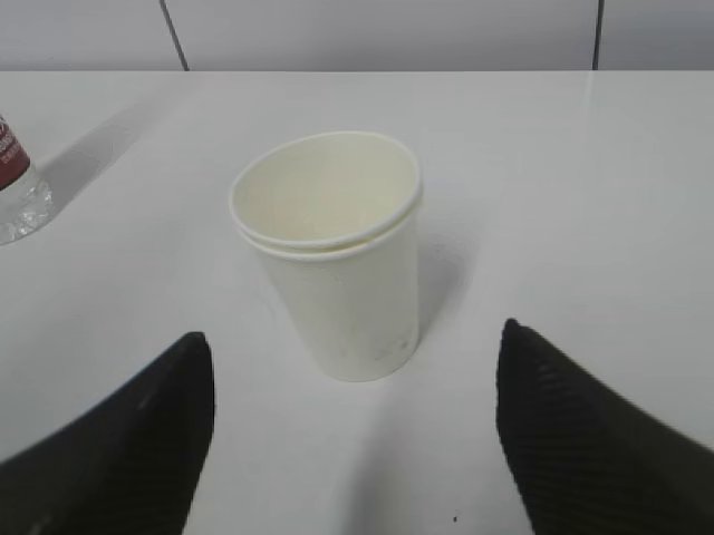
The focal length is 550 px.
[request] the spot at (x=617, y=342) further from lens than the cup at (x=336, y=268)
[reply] yes
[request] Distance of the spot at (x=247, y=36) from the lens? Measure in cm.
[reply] 53.9 cm
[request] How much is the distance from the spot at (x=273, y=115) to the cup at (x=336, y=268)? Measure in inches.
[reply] 11.9 in
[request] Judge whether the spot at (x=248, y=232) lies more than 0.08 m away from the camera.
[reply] yes
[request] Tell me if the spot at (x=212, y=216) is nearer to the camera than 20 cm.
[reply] no
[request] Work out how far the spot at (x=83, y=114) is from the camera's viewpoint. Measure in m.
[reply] 0.530 m
